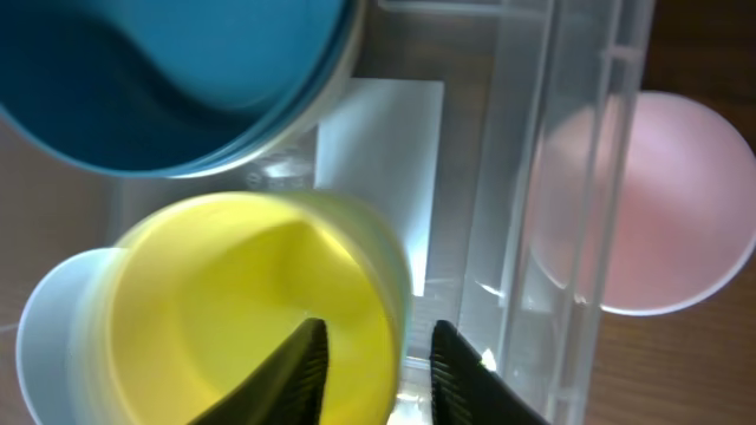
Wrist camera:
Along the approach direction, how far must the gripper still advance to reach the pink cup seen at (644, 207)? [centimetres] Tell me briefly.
11.5 centimeters from the fingertips.

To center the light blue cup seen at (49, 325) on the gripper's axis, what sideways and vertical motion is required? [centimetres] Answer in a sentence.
The in-plane displacement from the gripper axis to the light blue cup seen at (49, 325) amounts to 17.3 centimeters left and 6.7 centimeters down.

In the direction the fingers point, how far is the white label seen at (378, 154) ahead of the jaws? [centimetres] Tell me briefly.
The white label seen at (378, 154): 14.1 centimeters.

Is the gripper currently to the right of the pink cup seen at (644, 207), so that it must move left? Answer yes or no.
No

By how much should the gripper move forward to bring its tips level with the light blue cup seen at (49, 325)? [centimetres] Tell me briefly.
8.5 centimeters ahead.

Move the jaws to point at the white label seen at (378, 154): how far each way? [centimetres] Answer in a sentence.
The offset is 0.1 centimeters right and 1.0 centimeters up.

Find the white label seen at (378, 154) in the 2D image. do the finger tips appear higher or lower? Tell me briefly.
In the 2D image, the finger tips appear lower than the white label seen at (378, 154).

